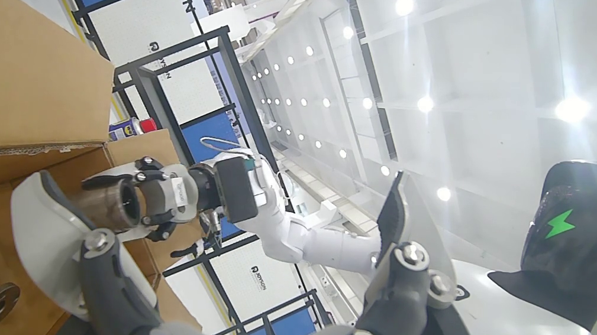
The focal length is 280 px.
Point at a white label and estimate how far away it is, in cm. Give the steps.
Pixel: (178, 186)
Endpoints: (176, 177), (183, 205)
Span in pixels = √((183 - 176)² + (205 - 177)²) = 29 px
True span ≈ 3.4 cm
Depth = focal length × true span / span in pixels = 280 × 3.4 / 29 = 32.8 cm
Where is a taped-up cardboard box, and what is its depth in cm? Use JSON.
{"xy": [7, 96], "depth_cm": 20.9}
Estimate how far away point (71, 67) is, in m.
0.297
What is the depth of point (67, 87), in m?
0.292
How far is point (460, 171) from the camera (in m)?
5.052
